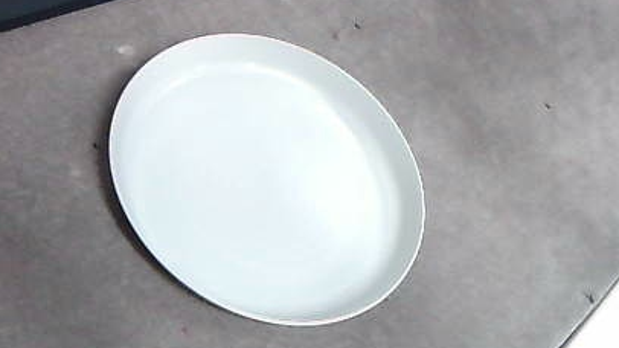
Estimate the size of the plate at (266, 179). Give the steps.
Actual size ≈ 18.6 cm
Opposite edges: (148, 61), (383, 297)
Size in the image = √((383 − 148)² + (297 − 61)²) = 333 px
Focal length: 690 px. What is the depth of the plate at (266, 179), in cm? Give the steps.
Distance = focal length × actual size / size in the image = 690 × 18.6 / 333 = 38.5 cm
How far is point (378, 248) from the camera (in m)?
0.415
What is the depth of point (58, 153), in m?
0.360
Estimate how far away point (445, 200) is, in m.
0.460
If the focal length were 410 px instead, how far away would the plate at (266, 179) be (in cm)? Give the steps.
Distance = focal length × actual size / size in the image = 410 × 18.6 / 333 = 22.9 cm
